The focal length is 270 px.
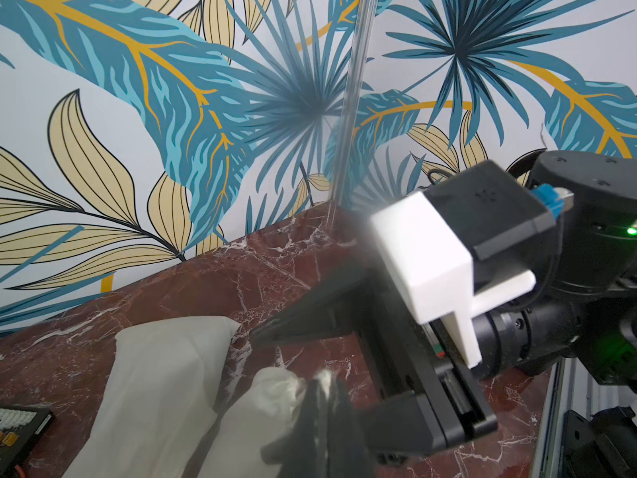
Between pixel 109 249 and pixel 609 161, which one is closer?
pixel 609 161

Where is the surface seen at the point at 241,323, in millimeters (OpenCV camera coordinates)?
(-150, 155, 528)

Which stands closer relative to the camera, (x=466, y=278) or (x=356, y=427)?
(x=356, y=427)

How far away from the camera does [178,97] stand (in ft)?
1.596

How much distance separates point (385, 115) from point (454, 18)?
0.802 feet

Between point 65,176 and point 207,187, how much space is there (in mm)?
234

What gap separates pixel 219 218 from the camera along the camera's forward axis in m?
0.669

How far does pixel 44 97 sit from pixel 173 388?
40.4cm

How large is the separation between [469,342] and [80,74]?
1.796 feet

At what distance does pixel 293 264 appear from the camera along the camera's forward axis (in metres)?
0.675

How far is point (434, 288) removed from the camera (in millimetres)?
89

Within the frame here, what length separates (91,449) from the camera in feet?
0.962

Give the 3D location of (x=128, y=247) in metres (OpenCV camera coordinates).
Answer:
(-0.376, 0.015, 0.539)

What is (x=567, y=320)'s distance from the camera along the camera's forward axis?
164 millimetres

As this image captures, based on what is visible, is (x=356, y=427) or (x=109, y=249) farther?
(x=109, y=249)

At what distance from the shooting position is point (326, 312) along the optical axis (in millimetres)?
175

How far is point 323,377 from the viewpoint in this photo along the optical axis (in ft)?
0.292

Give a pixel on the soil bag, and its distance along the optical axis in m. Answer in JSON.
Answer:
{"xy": [158, 372], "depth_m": 0.365}
